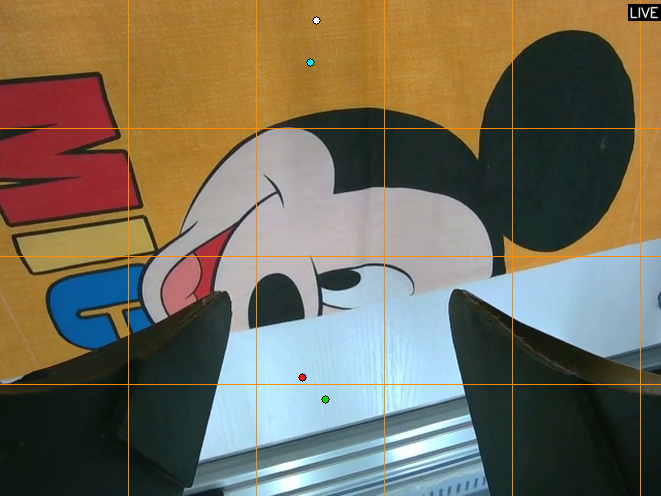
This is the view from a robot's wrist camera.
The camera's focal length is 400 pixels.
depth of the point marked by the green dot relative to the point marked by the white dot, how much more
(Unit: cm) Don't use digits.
thirteen centimetres
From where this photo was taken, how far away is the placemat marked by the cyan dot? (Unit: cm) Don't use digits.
twenty-three centimetres
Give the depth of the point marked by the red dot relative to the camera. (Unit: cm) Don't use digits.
thirty-three centimetres
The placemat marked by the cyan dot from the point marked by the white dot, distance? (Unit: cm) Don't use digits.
two centimetres
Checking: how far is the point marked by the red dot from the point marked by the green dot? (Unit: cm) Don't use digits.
four centimetres
